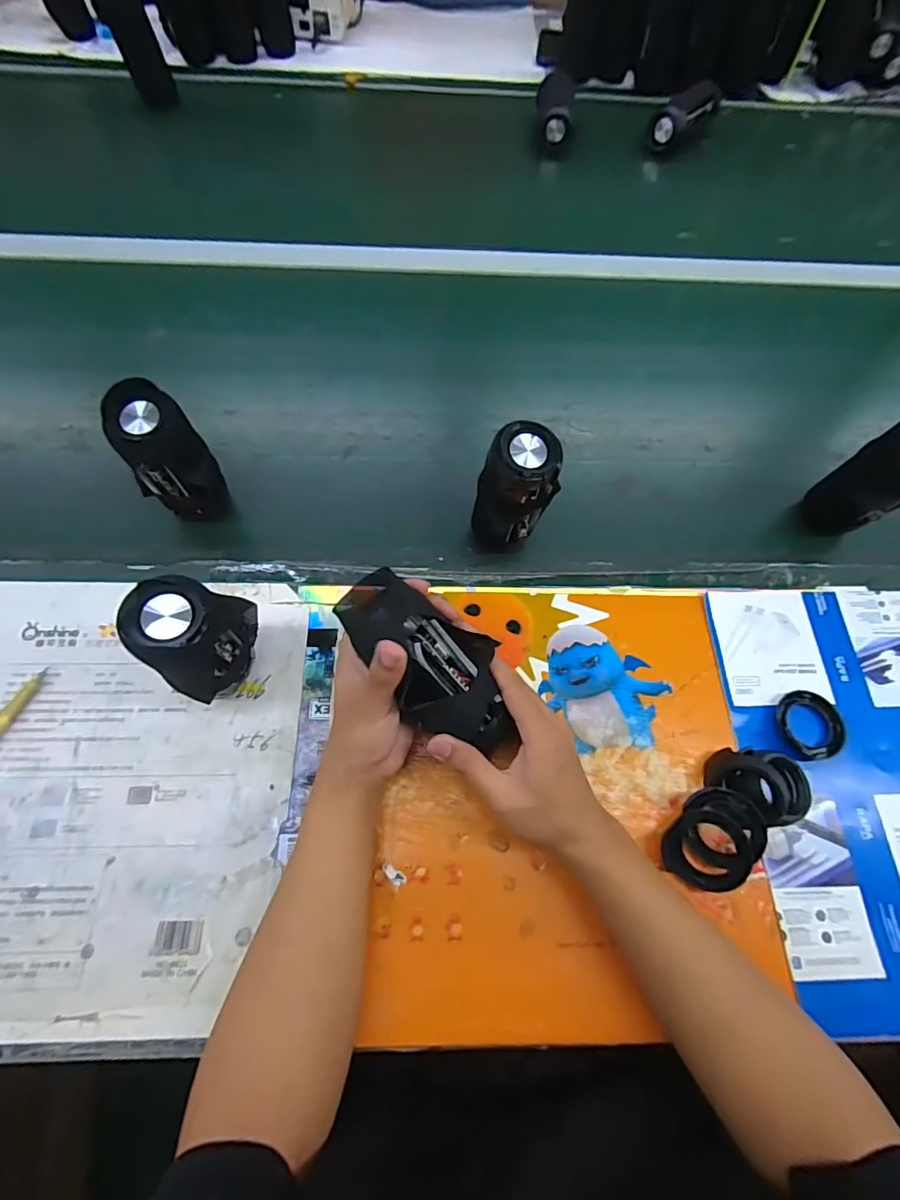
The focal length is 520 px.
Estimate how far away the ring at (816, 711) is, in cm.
47.7
